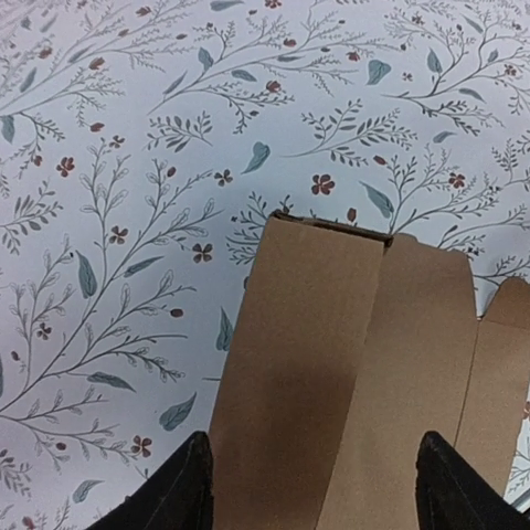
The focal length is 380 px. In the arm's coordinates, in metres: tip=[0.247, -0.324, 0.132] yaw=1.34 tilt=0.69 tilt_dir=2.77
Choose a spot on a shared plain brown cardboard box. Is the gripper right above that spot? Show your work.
Shared plain brown cardboard box: at (336, 300)
Spot straight below the gripper: (304, 428)
Offset right in the picture ≈ 0.011 m
Offset up in the picture ≈ 0.048 m
Picture right, in the arm's axes = (cos(yaw), sin(yaw)) = (cos(1.34), sin(1.34)) = (0.229, 0.973)
Picture up, in the arm's axes = (-sin(yaw), cos(yaw)) = (-0.973, 0.229)
Move = offset right · picture right + offset up · picture up = 0.011 · (0.229, 0.973) + 0.048 · (-0.973, 0.229) = (-0.044, 0.022) m
New position = tip + move = (0.247, -0.324) + (-0.044, 0.022) = (0.203, -0.302) m
Distance to move = √((-0.044)² + 0.022²) = 0.049 m
Lined up (within 0.02 m)? 0.049 ≥ 0.02, so no
